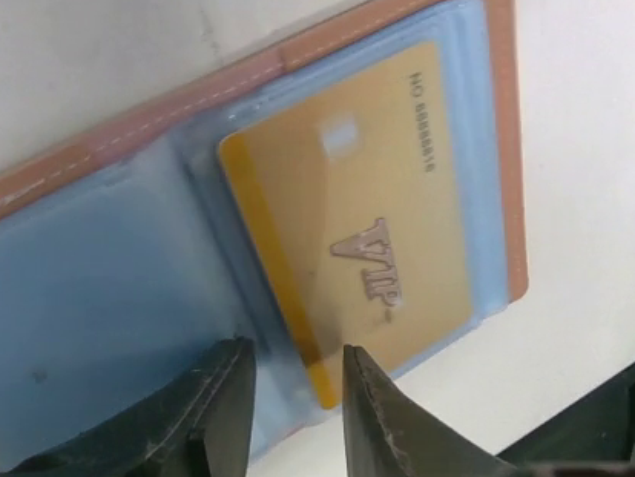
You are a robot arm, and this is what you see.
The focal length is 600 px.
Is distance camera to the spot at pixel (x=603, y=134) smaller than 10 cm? No.
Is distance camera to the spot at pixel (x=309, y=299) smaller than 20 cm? Yes.
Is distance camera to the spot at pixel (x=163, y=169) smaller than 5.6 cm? No.
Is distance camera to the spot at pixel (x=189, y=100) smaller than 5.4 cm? No.
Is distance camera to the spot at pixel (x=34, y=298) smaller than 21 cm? Yes.
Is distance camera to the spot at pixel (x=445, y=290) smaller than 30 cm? Yes.
